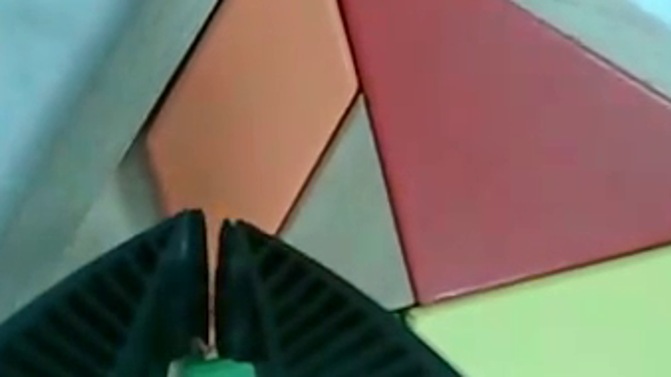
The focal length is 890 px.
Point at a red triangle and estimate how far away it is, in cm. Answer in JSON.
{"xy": [535, 161], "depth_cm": 14.0}
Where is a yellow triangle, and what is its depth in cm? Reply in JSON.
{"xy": [600, 356], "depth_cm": 14.2}
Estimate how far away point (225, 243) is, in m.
0.119
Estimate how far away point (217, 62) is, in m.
0.137
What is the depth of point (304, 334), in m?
0.099
